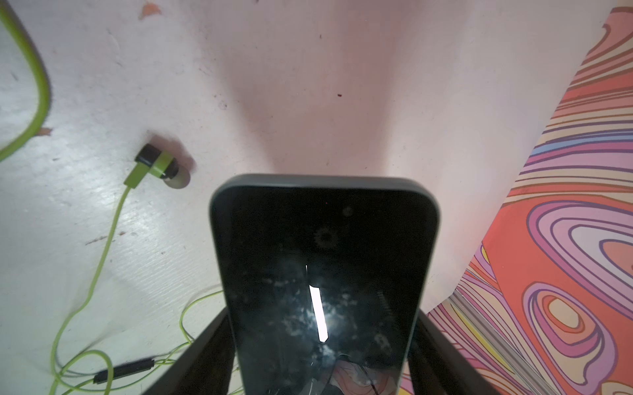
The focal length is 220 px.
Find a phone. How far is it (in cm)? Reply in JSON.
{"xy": [321, 259], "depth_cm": 7.5}
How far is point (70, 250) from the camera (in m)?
0.116
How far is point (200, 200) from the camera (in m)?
0.135
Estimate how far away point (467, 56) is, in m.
0.170
